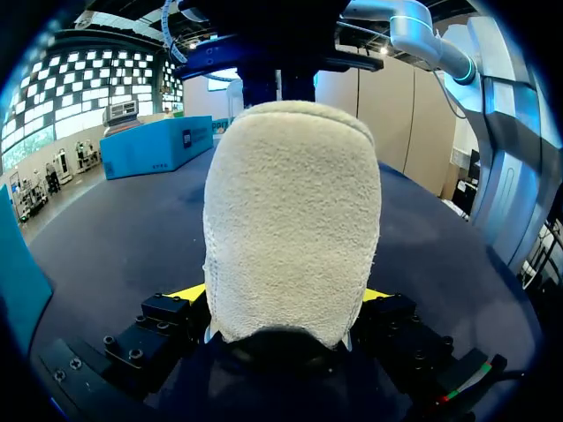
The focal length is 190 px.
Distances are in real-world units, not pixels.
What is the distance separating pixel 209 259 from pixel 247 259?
0.054ft

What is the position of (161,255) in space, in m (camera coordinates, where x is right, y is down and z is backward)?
(-0.124, 0.045, -0.160)

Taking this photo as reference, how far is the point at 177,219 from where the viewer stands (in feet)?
0.730

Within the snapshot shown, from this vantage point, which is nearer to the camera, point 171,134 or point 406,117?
point 171,134

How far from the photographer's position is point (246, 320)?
0.058 meters

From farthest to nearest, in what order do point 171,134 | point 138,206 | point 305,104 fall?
point 171,134 > point 138,206 > point 305,104

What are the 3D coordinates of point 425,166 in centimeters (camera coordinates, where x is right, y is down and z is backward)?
(207.8, -65.8, -205.3)

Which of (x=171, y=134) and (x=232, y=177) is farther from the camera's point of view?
(x=171, y=134)

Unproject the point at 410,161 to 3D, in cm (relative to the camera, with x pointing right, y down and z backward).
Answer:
(177.7, -69.8, -206.5)

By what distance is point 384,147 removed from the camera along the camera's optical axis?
6.712ft

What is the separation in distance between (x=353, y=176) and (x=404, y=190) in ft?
1.253

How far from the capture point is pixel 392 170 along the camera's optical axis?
1.595ft

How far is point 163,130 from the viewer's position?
1.203 feet

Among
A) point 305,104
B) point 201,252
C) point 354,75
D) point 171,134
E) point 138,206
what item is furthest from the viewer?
point 354,75

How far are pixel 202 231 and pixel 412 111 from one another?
2693mm

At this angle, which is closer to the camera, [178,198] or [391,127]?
[178,198]

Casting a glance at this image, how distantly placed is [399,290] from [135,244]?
0.922 ft

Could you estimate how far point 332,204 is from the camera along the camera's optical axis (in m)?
0.056

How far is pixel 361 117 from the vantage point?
6.216 ft

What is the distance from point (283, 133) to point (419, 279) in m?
0.181

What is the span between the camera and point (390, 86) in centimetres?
161.6

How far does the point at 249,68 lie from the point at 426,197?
416mm

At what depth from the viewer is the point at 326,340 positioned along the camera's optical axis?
0.195 feet
